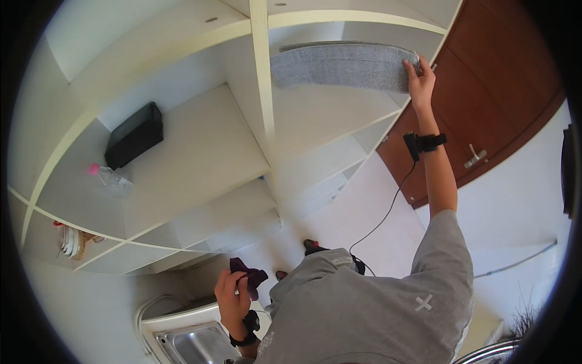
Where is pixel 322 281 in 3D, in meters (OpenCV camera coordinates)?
(0.071, 0.262, 0.389)

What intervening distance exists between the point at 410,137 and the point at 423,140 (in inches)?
1.45

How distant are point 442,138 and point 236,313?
0.56m

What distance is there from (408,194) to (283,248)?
125.7cm

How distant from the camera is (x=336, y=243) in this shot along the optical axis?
4.810 feet

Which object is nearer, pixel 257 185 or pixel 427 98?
pixel 427 98

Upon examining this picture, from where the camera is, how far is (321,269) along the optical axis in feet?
1.74

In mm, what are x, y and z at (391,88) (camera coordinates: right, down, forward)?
(231, -195, 360)

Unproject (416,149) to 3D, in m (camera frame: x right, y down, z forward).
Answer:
(0.288, -0.053, 0.365)

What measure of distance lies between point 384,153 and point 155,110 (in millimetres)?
1856

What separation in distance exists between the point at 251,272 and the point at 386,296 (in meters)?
0.25

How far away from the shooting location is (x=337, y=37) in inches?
22.60

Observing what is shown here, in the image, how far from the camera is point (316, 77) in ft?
1.53

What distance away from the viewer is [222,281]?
0.936 ft

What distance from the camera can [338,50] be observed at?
0.36 meters

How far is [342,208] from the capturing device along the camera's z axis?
1.49m

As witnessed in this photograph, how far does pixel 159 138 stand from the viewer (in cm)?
45.3

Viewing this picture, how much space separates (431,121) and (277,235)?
123.2 centimetres

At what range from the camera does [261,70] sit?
20.0 centimetres
